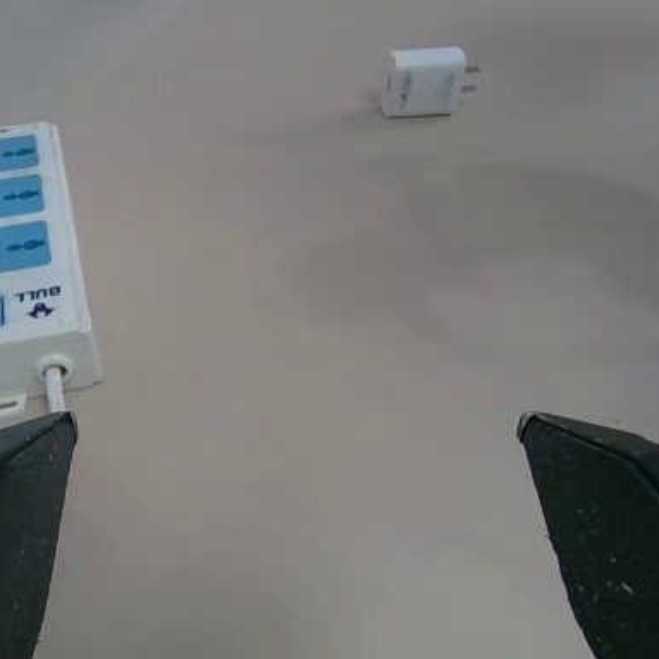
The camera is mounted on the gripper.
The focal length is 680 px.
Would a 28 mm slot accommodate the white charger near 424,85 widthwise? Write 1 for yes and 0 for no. 0
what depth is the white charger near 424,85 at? 421 mm.
